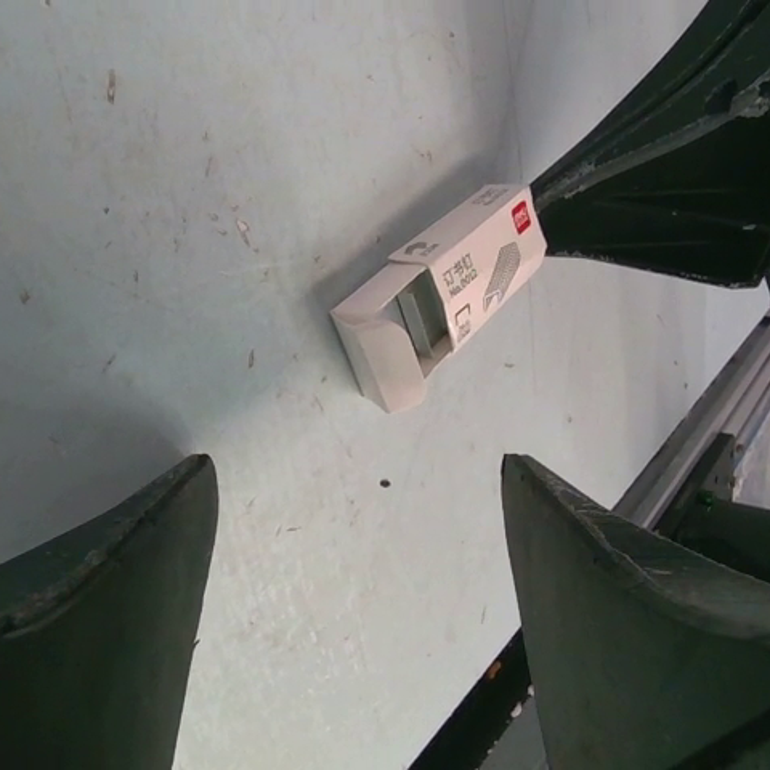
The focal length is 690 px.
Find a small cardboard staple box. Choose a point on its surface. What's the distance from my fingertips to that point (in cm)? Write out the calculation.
Where the fingertips would meet: at (357, 469), depth ≈ 14.9 cm
Small cardboard staple box: at (429, 300), depth ≈ 18.4 cm
Forward = object depth - fingertip depth = 18.4 - 14.9 = 3.5 cm
Right of the fingertips ≈ 1.9 cm
Down from the fingertips ≈ -4.1 cm
Distance = √(forward² + right² + down²) = √(3.5² + 1.9² + (-4.1)²) = 5.7 cm
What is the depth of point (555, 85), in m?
0.26
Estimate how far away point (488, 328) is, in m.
0.24
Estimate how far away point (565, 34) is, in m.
0.26
